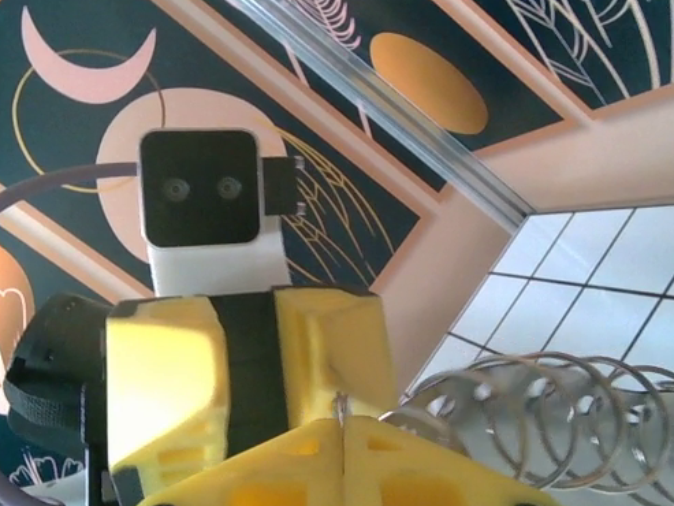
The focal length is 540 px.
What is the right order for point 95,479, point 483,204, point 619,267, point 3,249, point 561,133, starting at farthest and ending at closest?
point 483,204 → point 3,249 → point 561,133 → point 619,267 → point 95,479

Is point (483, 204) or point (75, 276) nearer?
point (75, 276)

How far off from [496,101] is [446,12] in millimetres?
127

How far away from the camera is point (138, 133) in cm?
70.7

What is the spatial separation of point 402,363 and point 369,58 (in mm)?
425

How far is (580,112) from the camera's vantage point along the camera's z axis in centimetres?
52.6

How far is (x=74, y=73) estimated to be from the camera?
0.687 m

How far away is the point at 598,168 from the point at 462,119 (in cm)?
17.9

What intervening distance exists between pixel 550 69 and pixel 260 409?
1.468ft

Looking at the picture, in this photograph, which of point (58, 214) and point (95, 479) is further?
point (58, 214)

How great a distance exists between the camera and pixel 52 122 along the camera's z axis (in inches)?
26.89

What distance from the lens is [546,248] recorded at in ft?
2.150

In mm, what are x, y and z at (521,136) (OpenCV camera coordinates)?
(217, -138, 636)

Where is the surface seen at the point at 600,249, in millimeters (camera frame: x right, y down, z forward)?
(274, -4, 560)

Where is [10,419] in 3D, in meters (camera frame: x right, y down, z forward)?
(-0.154, 0.078, 0.252)

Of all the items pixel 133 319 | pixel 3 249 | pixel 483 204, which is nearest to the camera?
pixel 133 319

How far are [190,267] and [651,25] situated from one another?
0.379 metres

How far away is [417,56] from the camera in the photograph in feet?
2.060

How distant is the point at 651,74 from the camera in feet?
1.395

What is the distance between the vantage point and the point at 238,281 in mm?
197

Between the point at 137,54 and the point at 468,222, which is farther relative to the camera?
the point at 468,222

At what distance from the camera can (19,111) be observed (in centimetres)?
67.4

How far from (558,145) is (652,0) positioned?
241mm
